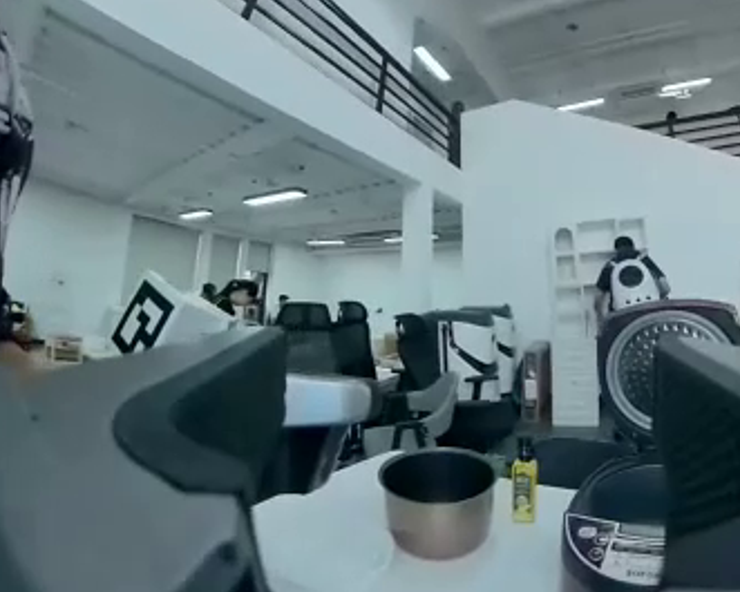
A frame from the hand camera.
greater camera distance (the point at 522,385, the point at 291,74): The point at 522,385
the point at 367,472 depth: 3.3 feet
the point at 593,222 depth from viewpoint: 9.4 feet
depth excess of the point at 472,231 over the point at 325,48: 4.5 feet
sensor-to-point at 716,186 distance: 6.8 feet
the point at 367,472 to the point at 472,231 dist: 11.0 feet
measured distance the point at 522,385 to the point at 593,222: 5.8 feet
